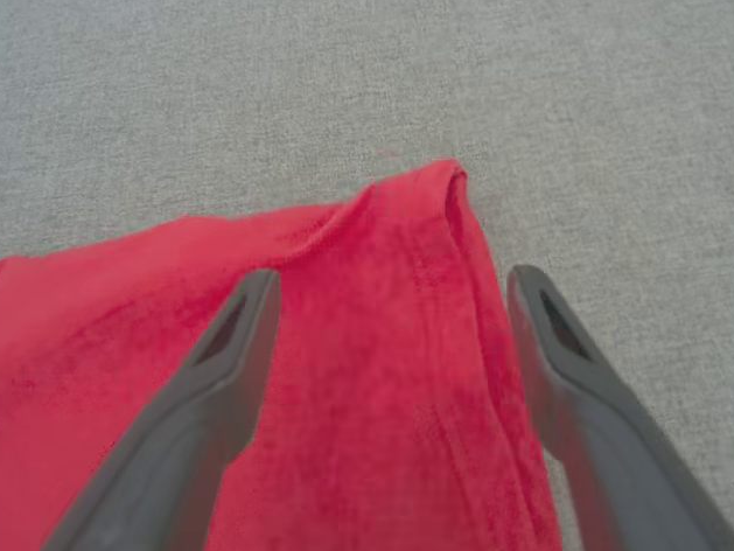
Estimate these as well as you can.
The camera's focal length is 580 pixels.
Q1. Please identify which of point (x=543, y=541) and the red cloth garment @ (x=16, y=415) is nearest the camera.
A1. Point (x=543, y=541) is closer.

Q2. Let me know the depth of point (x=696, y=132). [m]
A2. I'd estimate 0.202 metres.

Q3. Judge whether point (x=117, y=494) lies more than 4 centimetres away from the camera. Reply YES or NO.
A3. YES

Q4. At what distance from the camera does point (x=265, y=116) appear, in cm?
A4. I'd say 23.1 centimetres.

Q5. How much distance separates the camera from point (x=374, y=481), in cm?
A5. Around 17.3 centimetres.

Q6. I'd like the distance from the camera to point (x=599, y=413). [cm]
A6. The depth is 7.4 centimetres.

